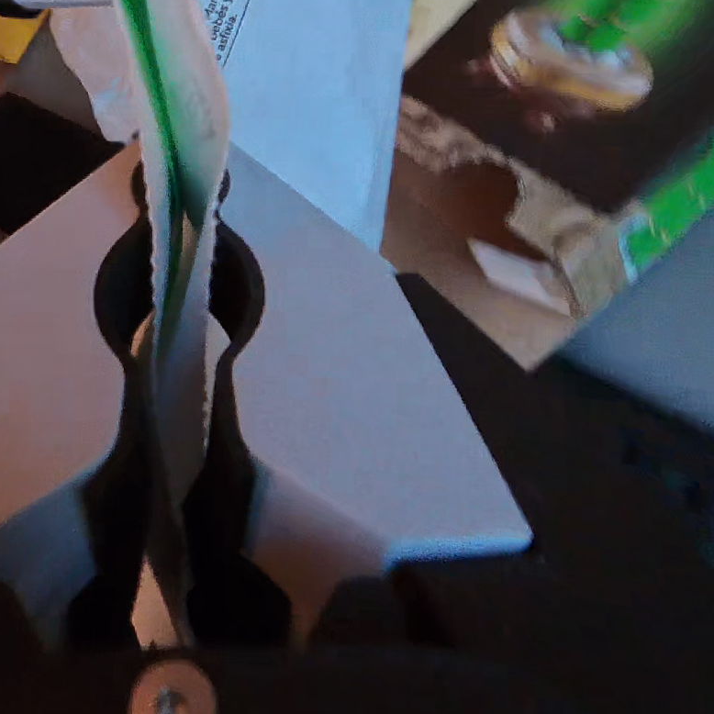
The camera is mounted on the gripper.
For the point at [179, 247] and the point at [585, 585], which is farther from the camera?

the point at [179, 247]

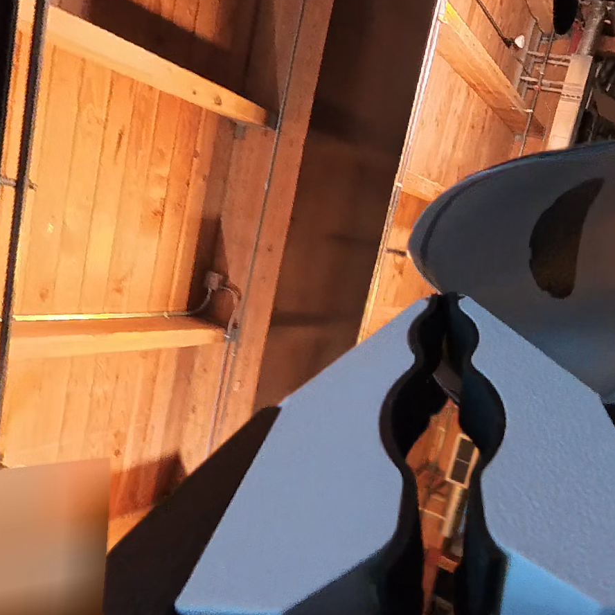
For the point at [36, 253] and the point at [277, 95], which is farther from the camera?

the point at [277, 95]

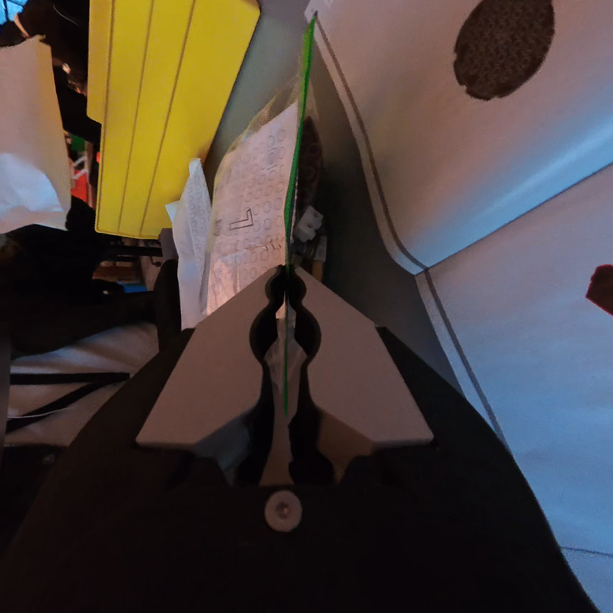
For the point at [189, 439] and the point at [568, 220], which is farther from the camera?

the point at [568, 220]

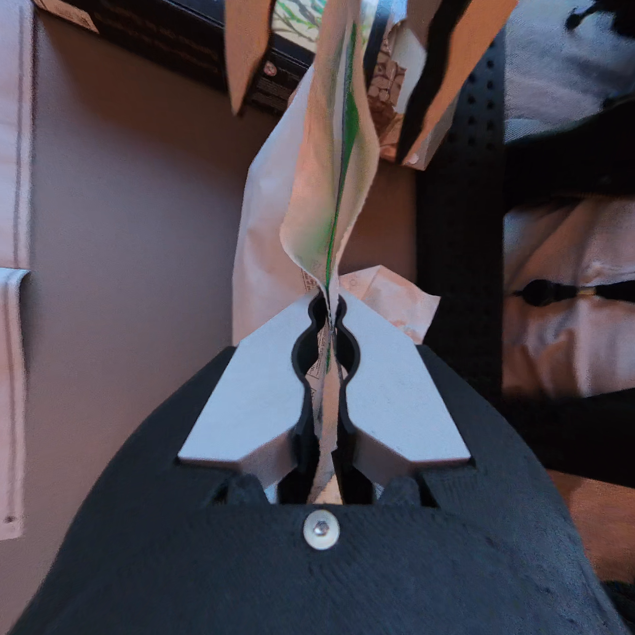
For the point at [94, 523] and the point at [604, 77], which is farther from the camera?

the point at [604, 77]

